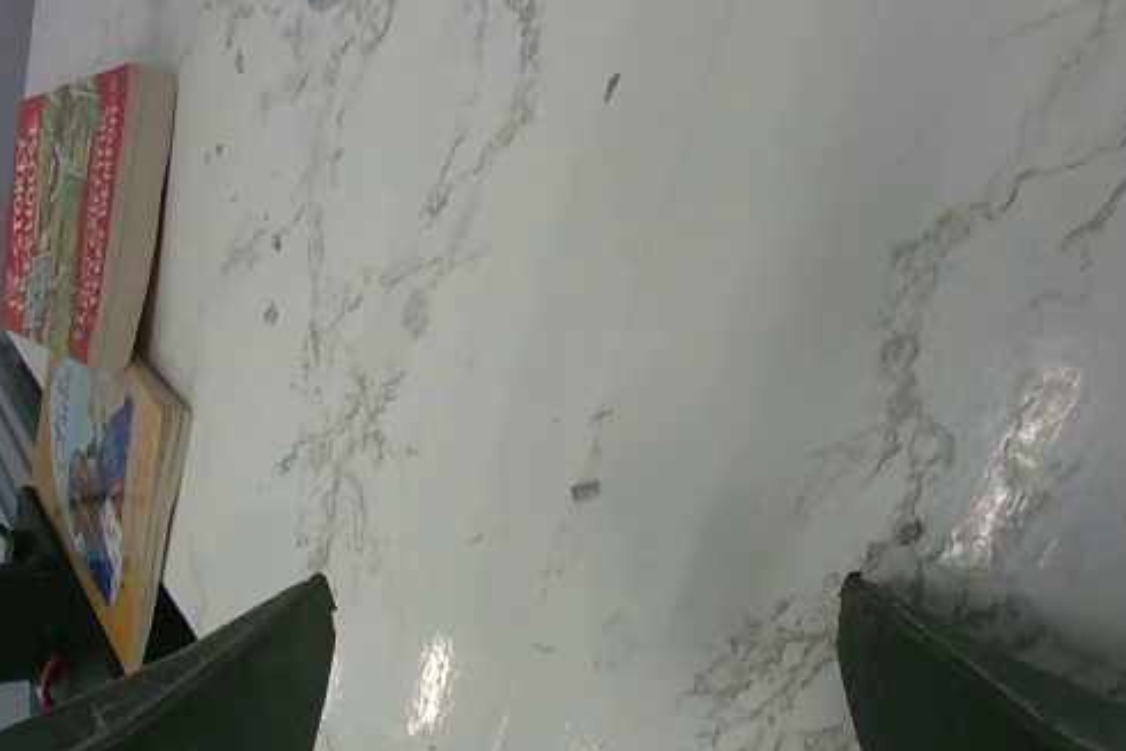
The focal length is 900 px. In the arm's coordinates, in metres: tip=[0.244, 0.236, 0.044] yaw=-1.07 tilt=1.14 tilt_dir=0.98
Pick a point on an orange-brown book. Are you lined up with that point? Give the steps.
Orange-brown book: pixel (93, 138)
Spot straight below the gripper: (718, 595)
Gap right in the picture ~ -0.334 m
Gap up in the picture ~ 0.198 m
Picture right, in the arm's axes = (cos(yaw), sin(yaw)) = (cos(-1.07), sin(-1.07)) = (0.480, -0.877)
Picture up, in the arm's axes = (-sin(yaw), cos(yaw)) = (0.877, 0.480)
Move = gap right * picture right + gap up * picture up = -0.334 * (0.480, -0.877) + 0.198 * (0.877, 0.480) = (0.013, 0.388) m
Goal = tip + move = (0.244, 0.236) + (0.013, 0.388) = (0.257, 0.624) m
Length of the move = sqrt(0.013**2 + 0.388**2) = 0.388 m
Lined up (within 0.02 m)? 0.388 >= 0.02, so no
